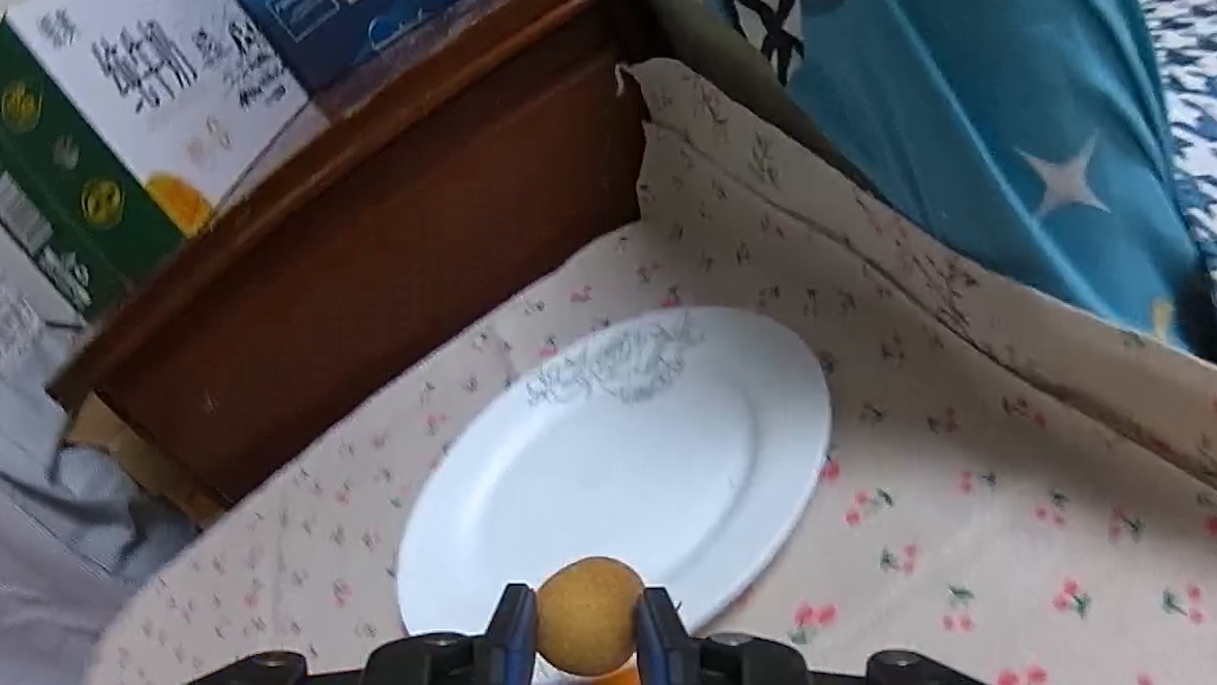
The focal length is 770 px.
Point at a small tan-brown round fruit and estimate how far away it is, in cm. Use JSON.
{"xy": [588, 626], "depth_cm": 14.4}
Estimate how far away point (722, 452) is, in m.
0.301
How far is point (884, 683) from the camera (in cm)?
8.4
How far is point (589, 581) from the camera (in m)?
0.149
